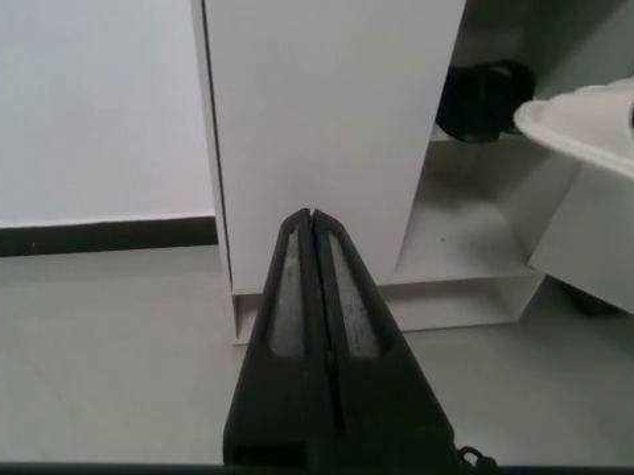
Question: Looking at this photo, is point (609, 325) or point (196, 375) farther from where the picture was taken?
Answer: point (609, 325)

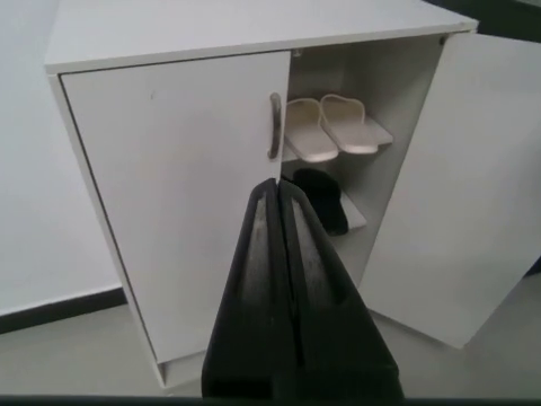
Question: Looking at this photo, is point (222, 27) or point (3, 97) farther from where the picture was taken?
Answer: point (3, 97)

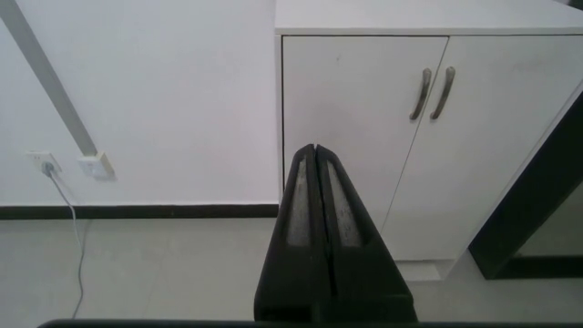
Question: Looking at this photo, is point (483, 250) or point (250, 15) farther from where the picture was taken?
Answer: point (483, 250)

